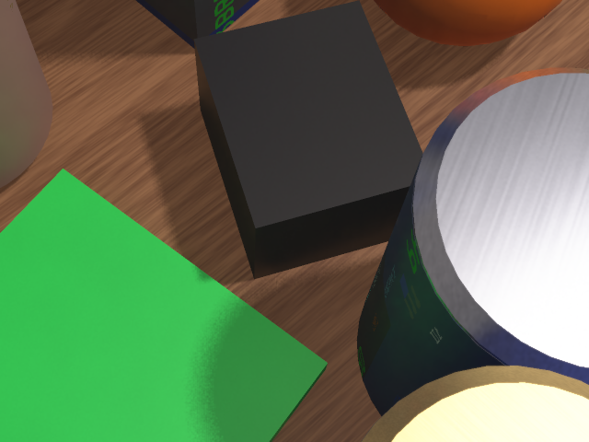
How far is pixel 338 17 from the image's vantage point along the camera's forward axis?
279 mm

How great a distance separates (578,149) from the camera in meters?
0.187

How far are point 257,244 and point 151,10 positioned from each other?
0.369 ft

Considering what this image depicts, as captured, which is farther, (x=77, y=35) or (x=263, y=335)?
(x=77, y=35)

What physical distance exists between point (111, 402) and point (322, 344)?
67 millimetres

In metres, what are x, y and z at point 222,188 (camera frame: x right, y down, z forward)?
(-0.024, -0.011, 0.301)

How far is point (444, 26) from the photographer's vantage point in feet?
0.955

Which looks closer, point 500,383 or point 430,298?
point 500,383

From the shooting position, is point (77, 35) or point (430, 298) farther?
point (77, 35)

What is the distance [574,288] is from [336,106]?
0.366 ft

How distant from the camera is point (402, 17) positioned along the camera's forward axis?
0.298 m

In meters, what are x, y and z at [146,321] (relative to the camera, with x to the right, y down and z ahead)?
(-0.045, 0.031, 0.273)

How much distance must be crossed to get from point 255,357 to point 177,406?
0.089 ft

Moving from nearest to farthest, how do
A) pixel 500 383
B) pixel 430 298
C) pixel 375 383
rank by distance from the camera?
pixel 500 383 < pixel 430 298 < pixel 375 383

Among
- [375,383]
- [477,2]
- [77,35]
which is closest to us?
[375,383]

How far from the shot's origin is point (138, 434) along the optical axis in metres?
0.260

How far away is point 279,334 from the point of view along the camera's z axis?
273 mm

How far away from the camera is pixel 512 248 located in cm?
17.8

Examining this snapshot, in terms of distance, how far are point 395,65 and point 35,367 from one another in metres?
0.162

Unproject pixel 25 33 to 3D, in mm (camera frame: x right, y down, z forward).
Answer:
(-80, -56, 266)

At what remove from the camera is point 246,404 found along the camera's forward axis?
0.868ft

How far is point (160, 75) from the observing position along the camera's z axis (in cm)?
31.7

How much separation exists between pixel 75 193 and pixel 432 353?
141 mm
